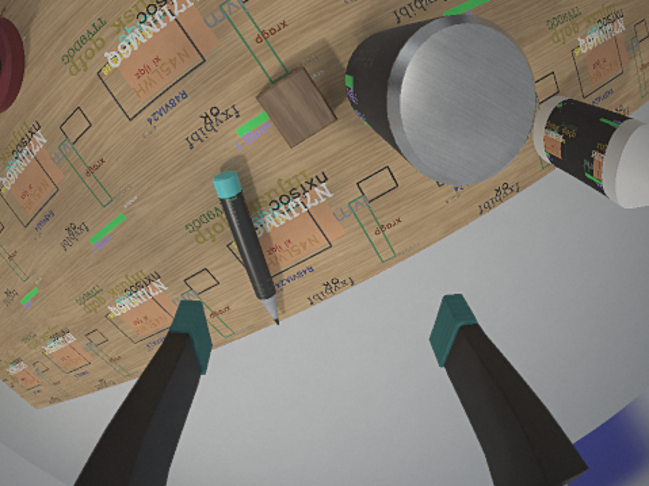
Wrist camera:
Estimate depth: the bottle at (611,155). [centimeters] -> Depth: 16.0 cm.
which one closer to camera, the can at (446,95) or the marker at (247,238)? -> Looks like the can.
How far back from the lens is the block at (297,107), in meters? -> Around 0.191 m.
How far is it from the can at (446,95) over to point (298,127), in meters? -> About 0.104 m, straight-line.
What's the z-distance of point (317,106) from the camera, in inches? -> Estimated at 7.6 in.
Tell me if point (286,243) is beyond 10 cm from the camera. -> yes
